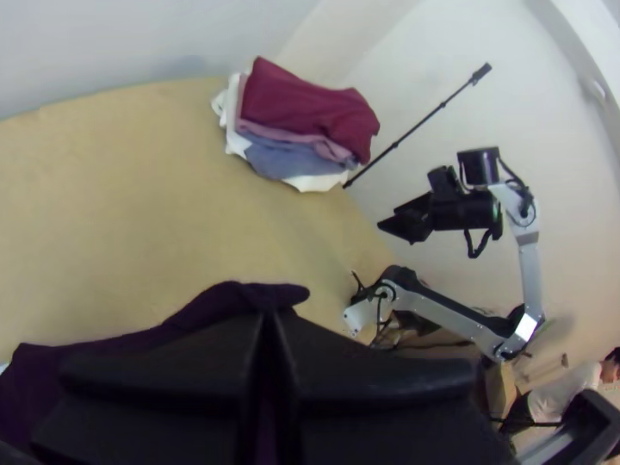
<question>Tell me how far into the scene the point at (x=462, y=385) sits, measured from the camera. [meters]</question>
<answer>0.041</answer>
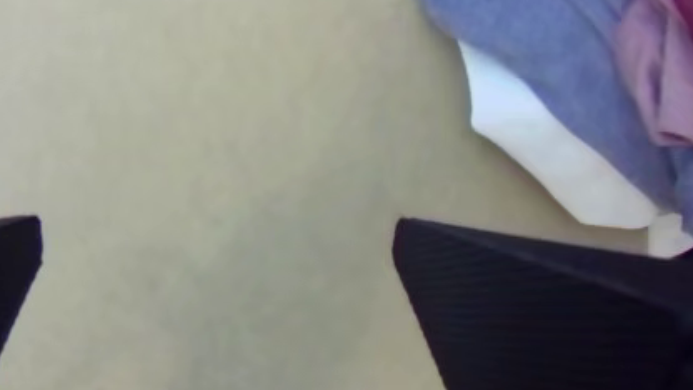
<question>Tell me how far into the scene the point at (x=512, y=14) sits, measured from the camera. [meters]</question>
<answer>0.268</answer>
